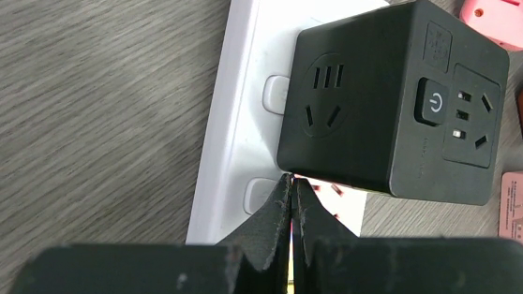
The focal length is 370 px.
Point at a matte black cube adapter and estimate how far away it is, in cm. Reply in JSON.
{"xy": [375, 89], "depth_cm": 11.0}
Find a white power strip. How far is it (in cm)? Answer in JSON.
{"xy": [248, 79], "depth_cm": 13.9}
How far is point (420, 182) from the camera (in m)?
0.109
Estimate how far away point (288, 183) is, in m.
0.130
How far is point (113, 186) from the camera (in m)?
0.144
